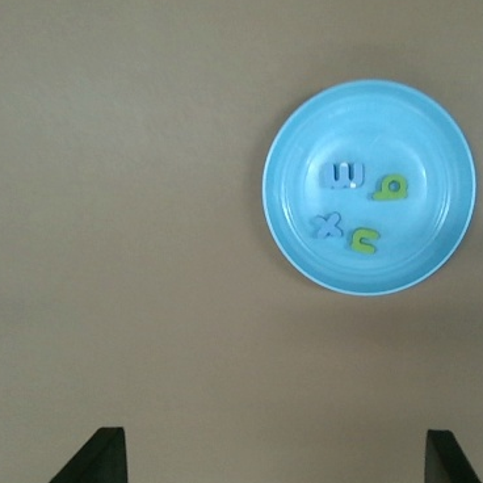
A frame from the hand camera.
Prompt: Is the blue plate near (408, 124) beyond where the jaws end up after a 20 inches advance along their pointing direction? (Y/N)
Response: N

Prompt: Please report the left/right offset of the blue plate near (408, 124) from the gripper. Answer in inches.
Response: 4.2 right

